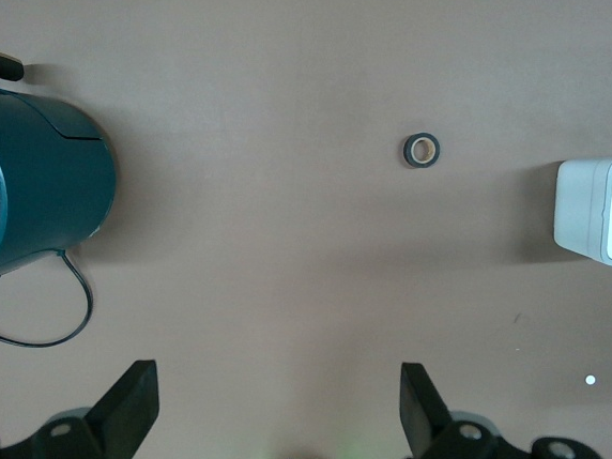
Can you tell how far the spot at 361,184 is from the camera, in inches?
25.8 inches

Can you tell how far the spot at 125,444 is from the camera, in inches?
5.0 inches

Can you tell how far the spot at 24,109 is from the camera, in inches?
18.7 inches

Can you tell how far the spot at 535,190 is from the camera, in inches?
26.3 inches

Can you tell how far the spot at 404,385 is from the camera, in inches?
5.9 inches

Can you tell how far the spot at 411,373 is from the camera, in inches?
5.8 inches

